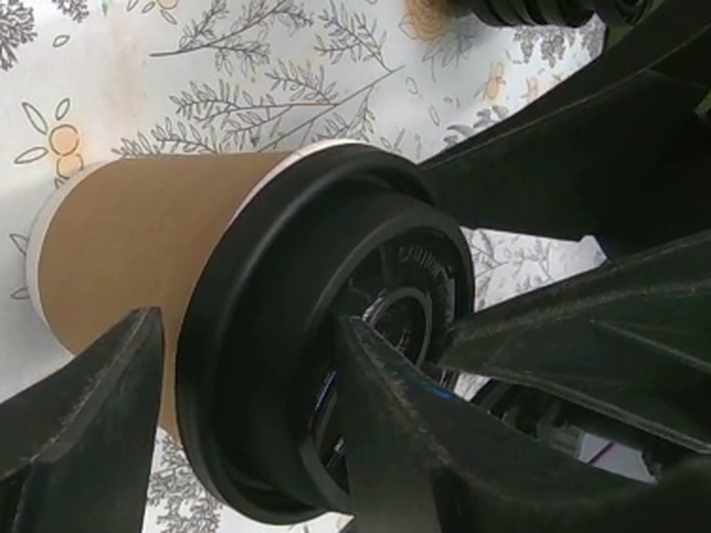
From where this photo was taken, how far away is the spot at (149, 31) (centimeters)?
22.3
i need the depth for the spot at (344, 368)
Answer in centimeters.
13.0
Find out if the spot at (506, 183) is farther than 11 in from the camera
no
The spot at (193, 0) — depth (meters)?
0.234
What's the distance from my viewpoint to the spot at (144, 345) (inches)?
4.8
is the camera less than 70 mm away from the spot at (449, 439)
no
